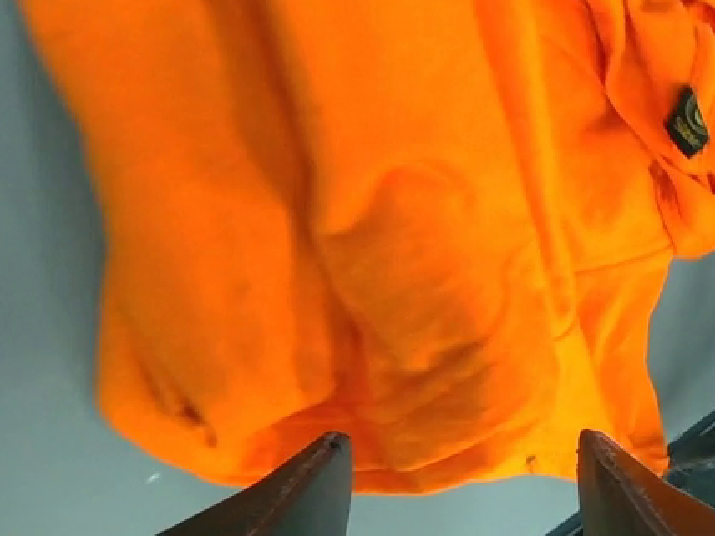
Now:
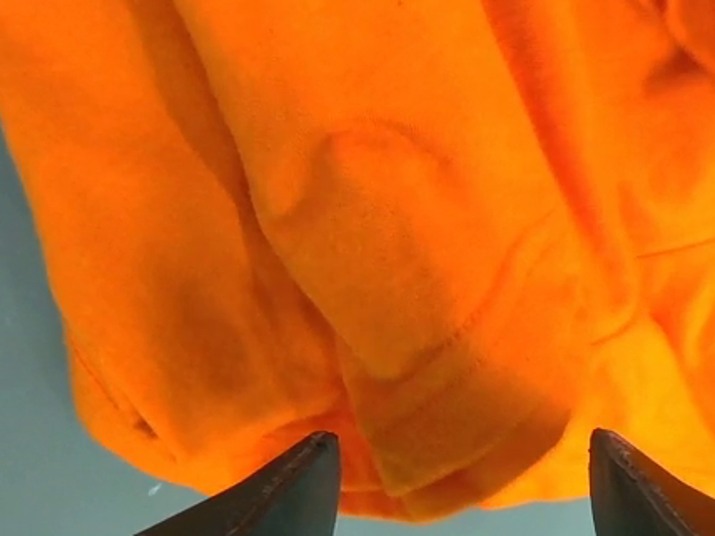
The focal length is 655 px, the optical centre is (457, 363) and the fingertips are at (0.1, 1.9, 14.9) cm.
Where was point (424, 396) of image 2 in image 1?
[447, 387]
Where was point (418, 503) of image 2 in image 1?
[429, 476]
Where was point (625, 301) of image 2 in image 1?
[567, 310]
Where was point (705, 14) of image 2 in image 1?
[637, 88]
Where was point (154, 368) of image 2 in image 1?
[209, 360]
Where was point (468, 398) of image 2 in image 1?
[487, 388]
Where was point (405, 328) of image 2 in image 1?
[435, 331]
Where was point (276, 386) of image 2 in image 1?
[295, 378]
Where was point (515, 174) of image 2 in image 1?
[509, 207]
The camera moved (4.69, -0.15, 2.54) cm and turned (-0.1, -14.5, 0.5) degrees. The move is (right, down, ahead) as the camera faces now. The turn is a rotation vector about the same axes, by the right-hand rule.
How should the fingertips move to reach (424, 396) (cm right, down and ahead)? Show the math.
In image 1: (447, 387)
Lens distortion: small
Without the rotation = (447, 387) rotated by (0.1, 14.5, -0.5) degrees = (616, 386)
Disparity in x = 616 - 424 = 192 px
Pixels from centre = 616 - 457 = 159 px
Depth = (focal length × move right - pixels from centre × move ahead) / disparity = (655 × 4.69 - 159 × 2.54) / 192 = (3071.95 - 403.86) / 192 = 2668.09 / 192 = 13.9 cm
Right of the camera = (x - centre x) × depth / focal length = (424 - 457) × 13.9 / 655 = -0.7 cm
Down from the camera = (y - centre y) × depth / focal length = (396 - 363) × 13.9 / 655 = 0.7 cm
Offset = (right, down, depth) - fingertips = (-0.7, 0.7, 13.9) - (0.1, 1.9, 14.9) = (-0.8, -1.2, -1.0) cm
Would closing now pinch that exact spot? maybe
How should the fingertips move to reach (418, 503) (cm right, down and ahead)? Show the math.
In image 1: (429, 476)
Lens distortion: small
Without the rotation = (429, 476) rotated by (0.1, 14.5, -0.5) degrees = (598, 477)
Disparity in x = 598 - 418 = 180 px
Pixels from centre = 598 - 457 = 141 px
Depth = (focal length × move right - pixels from centre × move ahead) / disparity = (655 × 4.69 - 141 × 2.54) / 180 = (3071.95 - 358.14) / 180 = 2713.81 / 180 = 15.1 cm
Right of the camera = (x - centre x) × depth / focal length = (418 - 457) × 15.1 / 655 = -0.9 cm
Down from the camera = (y - centre y) × depth / focal length = (503 - 363) × 15.1 / 655 = 3.2 cm
Offset = (right, down, depth) - fingertips = (-0.9, 3.2, 15.1) - (0.1, 1.9, 14.9) = (-1.0, 1.3, 0.2) cm
Would closing now pinch that exact spot? yes
